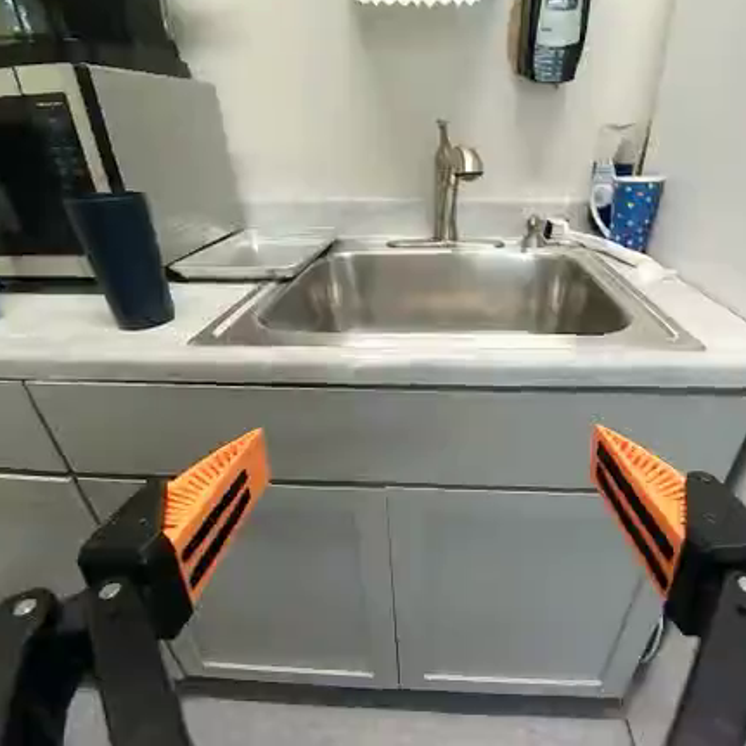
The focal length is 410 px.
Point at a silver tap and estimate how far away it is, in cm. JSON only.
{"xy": [457, 165], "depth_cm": 67.8}
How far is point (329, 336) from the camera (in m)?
0.53
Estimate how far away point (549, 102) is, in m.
0.89
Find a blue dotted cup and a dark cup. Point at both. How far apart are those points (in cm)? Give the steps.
Blue dotted cup: at (636, 192), depth: about 77.5 cm
Dark cup: at (111, 222), depth: about 48.3 cm
Gap in the image plane: about 78.1 cm
Depth gap = 77.5 - 48.3 = 29.2 cm
Straight-line distance = sqrt(gap in the image plane^2 + depth gap^2) = sqrt(78.1^2 + 29.2^2) = 83.4 cm
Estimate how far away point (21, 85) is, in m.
0.53
